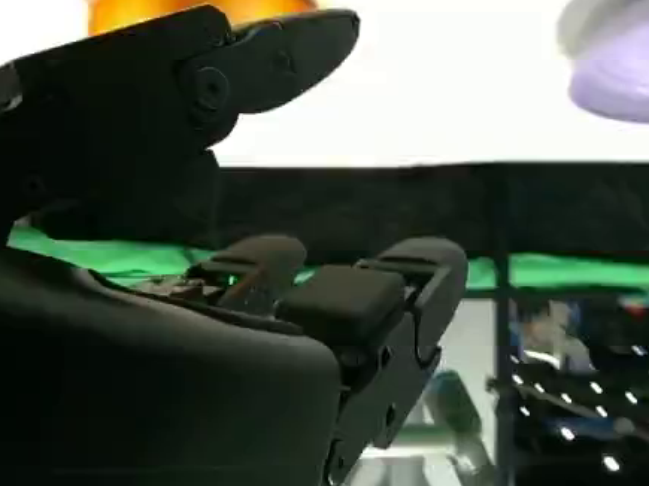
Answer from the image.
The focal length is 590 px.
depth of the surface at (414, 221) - 34.0 in
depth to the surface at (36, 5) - 10.3 in
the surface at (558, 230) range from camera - 34.0 in
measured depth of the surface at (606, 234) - 34.2 in
